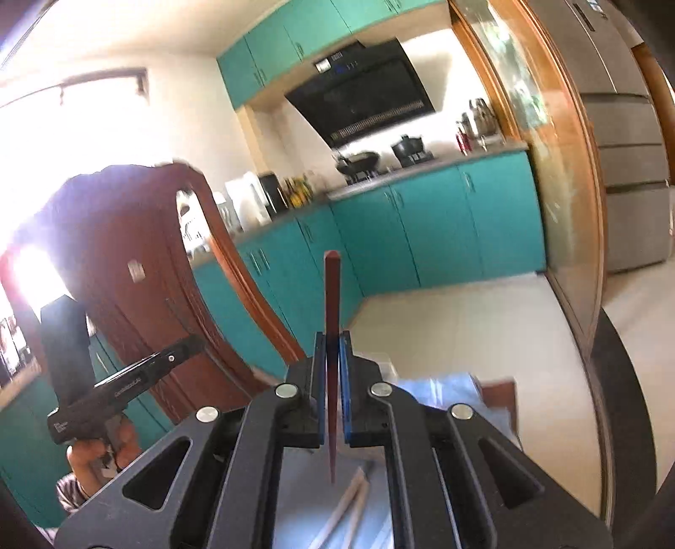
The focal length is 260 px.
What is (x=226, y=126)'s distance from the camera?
165.9 cm

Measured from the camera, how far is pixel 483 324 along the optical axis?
1.19 m

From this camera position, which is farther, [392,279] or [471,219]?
[392,279]

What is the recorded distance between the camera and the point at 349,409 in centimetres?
7.7

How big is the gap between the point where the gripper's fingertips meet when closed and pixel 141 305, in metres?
0.35

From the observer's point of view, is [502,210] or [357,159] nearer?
[502,210]

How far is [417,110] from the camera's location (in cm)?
157.6

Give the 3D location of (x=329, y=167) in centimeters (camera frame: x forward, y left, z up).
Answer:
(207.6, 3.3, 90.9)

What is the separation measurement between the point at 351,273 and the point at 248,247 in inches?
35.49

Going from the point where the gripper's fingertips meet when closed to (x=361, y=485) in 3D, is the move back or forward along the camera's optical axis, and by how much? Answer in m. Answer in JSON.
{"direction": "forward", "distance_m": 0.170}

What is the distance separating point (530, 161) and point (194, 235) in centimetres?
188.0

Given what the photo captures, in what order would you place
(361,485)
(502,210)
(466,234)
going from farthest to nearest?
(466,234) > (502,210) > (361,485)

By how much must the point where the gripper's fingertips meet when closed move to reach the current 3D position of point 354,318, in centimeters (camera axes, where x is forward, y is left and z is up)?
(165.3, -14.5, -26.7)

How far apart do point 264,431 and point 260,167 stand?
6.768 ft

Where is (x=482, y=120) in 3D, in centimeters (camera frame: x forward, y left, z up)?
(133.6, -103.0, 106.3)

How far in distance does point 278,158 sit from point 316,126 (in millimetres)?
450

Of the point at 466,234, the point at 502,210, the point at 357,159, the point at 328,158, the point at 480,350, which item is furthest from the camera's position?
the point at 328,158

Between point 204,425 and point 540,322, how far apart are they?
1.44m

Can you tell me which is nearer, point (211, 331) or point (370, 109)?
point (211, 331)

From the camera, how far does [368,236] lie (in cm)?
169.6

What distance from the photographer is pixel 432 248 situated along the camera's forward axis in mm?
1555

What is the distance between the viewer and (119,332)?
273mm

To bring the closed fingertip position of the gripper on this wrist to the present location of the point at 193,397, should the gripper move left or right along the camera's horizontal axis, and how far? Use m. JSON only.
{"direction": "left", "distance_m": 0.222}

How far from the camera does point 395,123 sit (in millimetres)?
1701

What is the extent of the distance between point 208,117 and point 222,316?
5.109ft

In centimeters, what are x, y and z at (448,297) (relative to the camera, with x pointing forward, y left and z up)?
(156.6, -74.5, -15.0)

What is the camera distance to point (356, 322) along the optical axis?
67.68 inches
